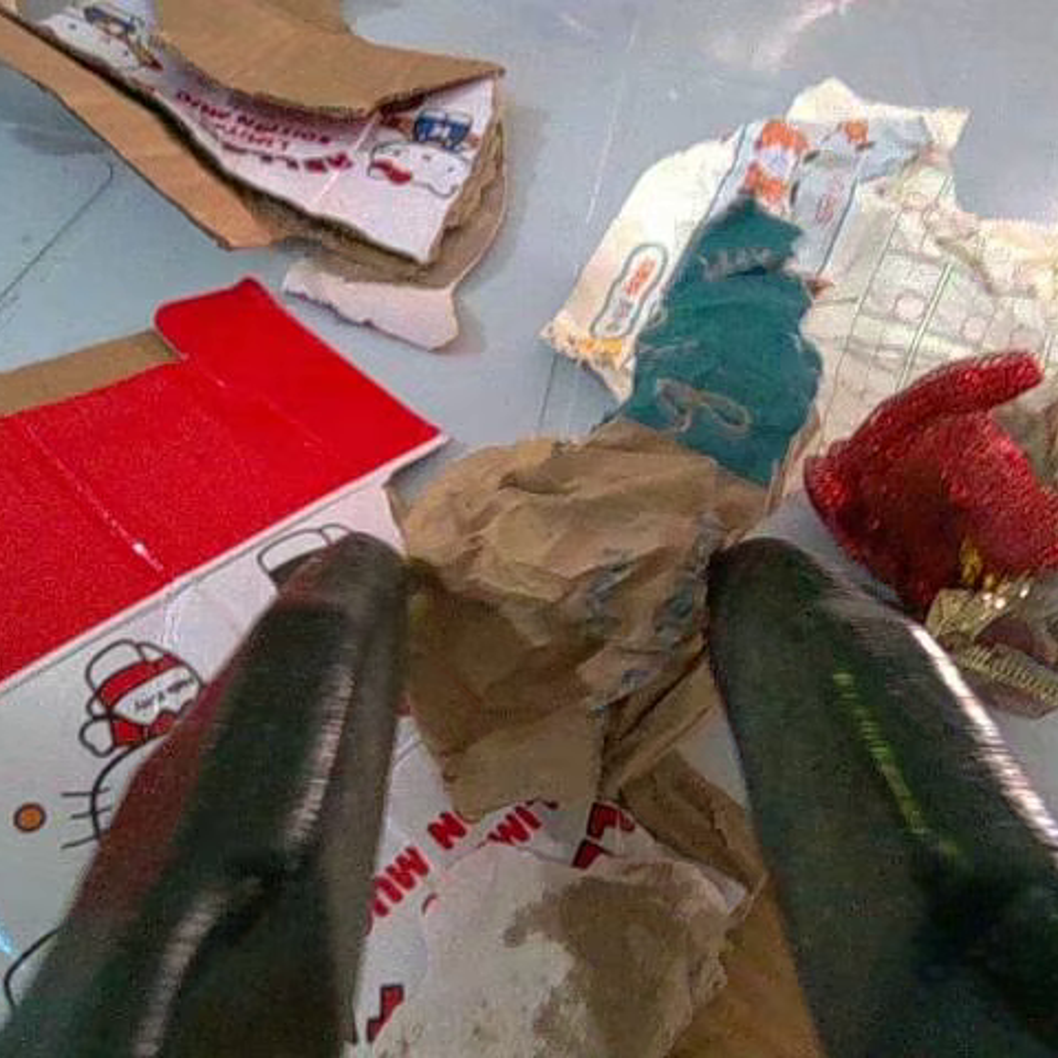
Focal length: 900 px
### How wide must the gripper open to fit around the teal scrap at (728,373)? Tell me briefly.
That'd be about 2.2 cm.

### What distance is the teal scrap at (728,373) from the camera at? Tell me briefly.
About 11.1 cm from the camera.

